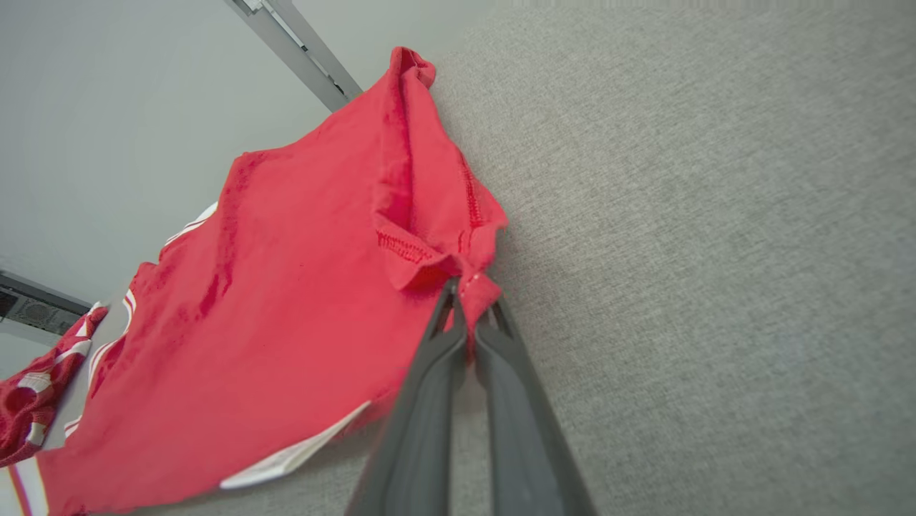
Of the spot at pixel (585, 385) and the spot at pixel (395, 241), the spot at pixel (585, 385) is lower.
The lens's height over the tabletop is 0.13 m.
